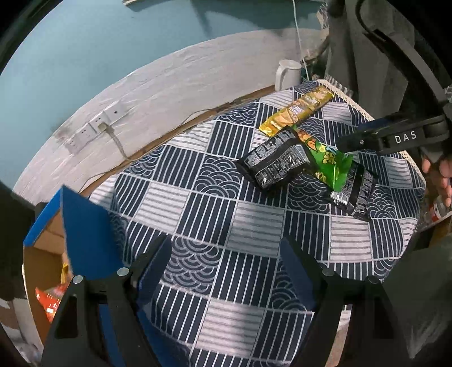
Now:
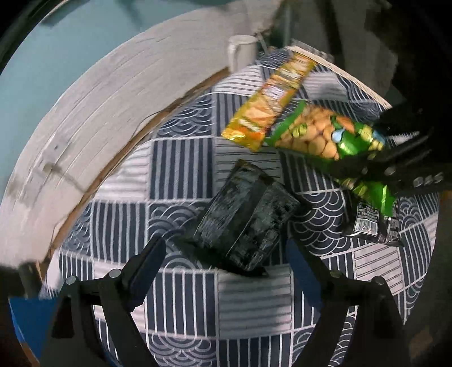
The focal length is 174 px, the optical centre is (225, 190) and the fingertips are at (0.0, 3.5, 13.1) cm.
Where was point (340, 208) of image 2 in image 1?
[325, 187]
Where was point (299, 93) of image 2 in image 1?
[316, 113]
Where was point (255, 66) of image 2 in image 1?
[290, 90]
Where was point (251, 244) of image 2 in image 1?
[269, 174]
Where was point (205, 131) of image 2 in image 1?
[249, 123]
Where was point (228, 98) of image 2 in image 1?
[267, 107]
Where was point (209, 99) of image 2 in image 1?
[256, 105]
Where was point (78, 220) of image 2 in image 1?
[149, 154]
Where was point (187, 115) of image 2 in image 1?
[240, 112]
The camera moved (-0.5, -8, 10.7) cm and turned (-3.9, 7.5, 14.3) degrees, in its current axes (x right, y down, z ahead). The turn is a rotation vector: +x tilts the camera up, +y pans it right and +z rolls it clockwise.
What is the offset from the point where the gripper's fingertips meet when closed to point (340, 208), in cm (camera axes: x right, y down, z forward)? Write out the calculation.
In image 1: (325, 187)
Lens distortion: too large to triangulate
Estimated depth: about 16.3 cm
Right of the camera: about 13.0 cm
Down from the camera: about 2.0 cm
Offset = (right, down, depth) - fingertips = (13.0, 2.0, 16.3) - (0.0, 3.5, 13.1) = (13.0, -1.5, 3.2) cm
Between the fingers? no
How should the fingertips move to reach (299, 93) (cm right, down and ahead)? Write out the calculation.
In image 1: (316, 113)
Lens distortion: too large to triangulate
Estimated depth: about 22.2 cm
Right of the camera: about 11.6 cm
Down from the camera: about -15.1 cm
Offset = (right, down, depth) - fingertips = (11.6, -15.1, 22.2) - (0.0, 3.5, 13.1) = (11.6, -18.6, 9.1) cm
Between the fingers? no
